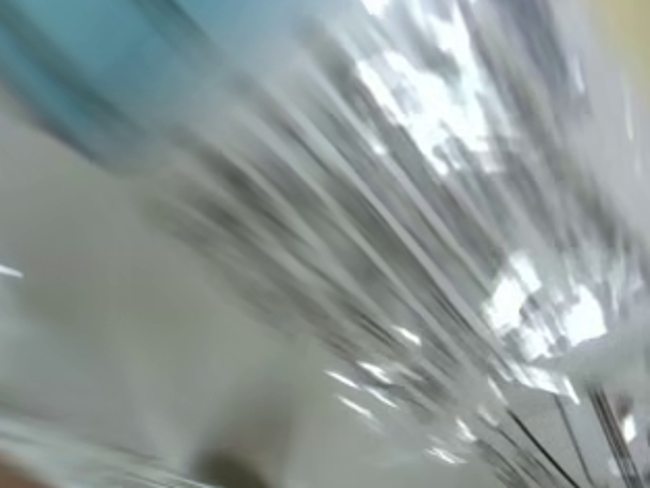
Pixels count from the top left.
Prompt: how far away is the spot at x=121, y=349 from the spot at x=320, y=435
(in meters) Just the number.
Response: 0.042

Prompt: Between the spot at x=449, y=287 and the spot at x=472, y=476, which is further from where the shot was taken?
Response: spot at x=472, y=476

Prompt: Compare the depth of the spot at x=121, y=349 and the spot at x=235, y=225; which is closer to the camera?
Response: spot at x=235, y=225

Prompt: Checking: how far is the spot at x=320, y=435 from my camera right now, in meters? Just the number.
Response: 0.131

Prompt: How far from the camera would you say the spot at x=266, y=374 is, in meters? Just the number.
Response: 0.124

